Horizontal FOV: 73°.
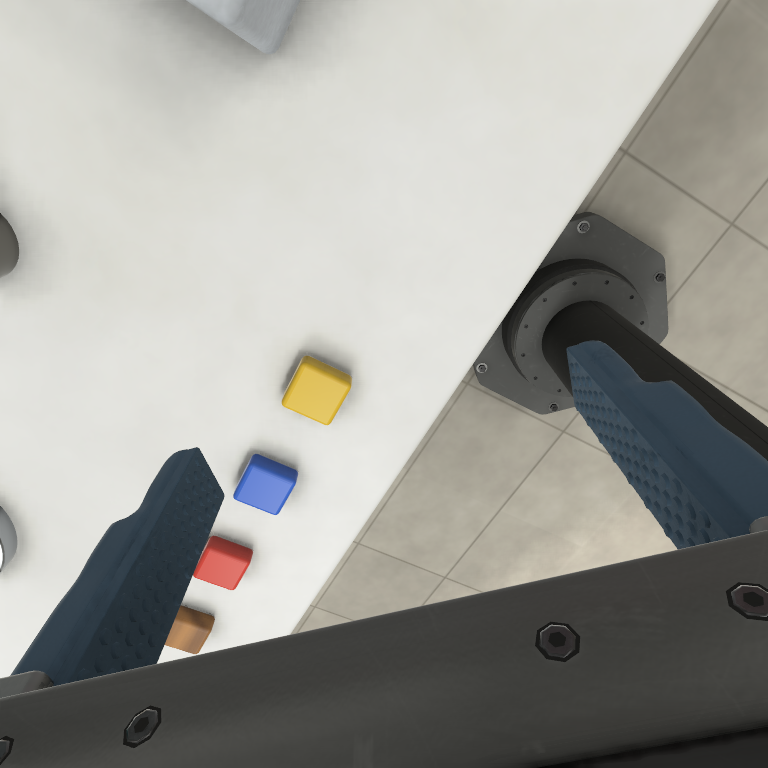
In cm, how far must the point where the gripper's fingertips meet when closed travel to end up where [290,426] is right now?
35.8

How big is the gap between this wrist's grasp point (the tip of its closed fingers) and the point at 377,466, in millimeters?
375

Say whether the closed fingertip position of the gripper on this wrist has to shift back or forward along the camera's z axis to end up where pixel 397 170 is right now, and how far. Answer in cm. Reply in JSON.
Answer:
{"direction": "forward", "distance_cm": 24.4}

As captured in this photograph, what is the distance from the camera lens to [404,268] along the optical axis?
1.418ft

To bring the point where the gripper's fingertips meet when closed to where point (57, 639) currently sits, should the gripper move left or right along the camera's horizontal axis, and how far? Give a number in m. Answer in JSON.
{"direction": "left", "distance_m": 0.062}

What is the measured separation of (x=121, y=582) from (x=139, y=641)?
13 mm

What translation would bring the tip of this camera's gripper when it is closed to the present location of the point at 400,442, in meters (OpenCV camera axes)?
(0.016, 0.045, 0.356)

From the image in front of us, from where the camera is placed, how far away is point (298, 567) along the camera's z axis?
583 mm

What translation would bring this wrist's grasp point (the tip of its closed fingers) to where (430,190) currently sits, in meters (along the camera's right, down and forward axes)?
(0.037, -0.165, 0.251)

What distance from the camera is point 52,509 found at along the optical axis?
0.540 metres

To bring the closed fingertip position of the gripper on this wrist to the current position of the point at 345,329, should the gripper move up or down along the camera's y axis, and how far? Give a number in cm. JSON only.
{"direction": "up", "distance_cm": 6.1}

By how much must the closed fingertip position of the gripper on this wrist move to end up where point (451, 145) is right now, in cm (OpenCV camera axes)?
(5.1, -19.4, 23.7)

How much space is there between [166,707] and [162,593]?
0.062 metres

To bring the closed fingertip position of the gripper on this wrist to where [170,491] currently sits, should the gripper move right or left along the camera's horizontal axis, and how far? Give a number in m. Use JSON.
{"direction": "left", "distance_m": 0.057}

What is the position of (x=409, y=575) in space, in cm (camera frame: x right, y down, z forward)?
(7.8, 58.9, 158.1)

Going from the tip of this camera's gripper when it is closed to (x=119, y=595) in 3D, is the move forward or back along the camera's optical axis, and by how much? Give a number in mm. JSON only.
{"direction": "back", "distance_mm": 47}

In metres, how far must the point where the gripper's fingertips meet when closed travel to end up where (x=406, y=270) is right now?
0.300

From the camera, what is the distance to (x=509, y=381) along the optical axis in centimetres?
123.7

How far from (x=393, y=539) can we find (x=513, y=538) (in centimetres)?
35.5

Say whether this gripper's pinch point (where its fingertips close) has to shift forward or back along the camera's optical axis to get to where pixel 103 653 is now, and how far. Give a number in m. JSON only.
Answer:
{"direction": "back", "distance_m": 0.055}
